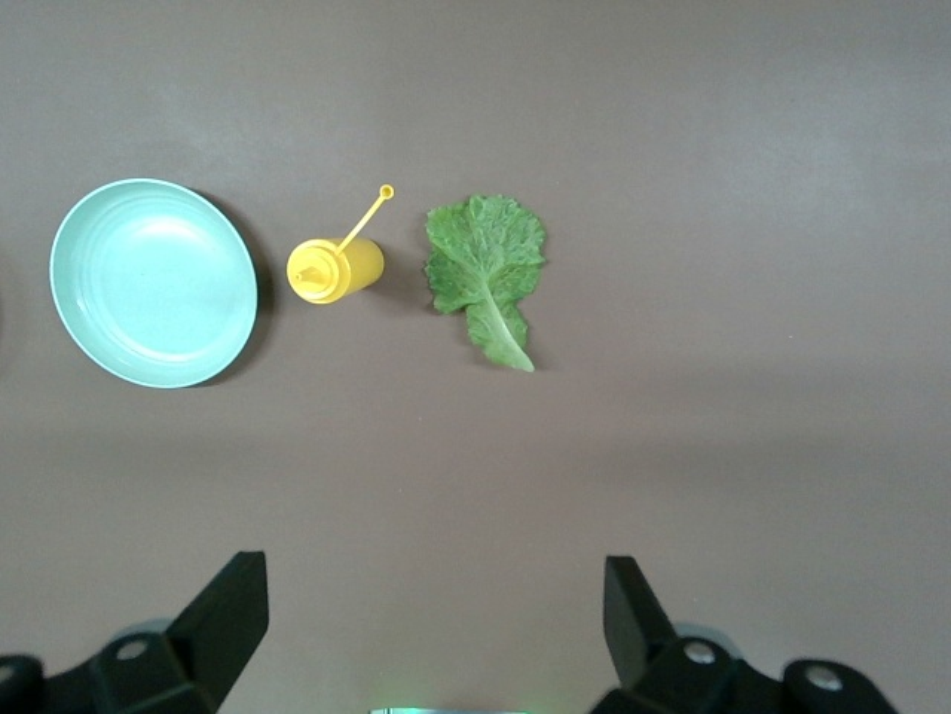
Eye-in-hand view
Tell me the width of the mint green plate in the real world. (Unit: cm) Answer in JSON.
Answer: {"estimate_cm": 19.9}
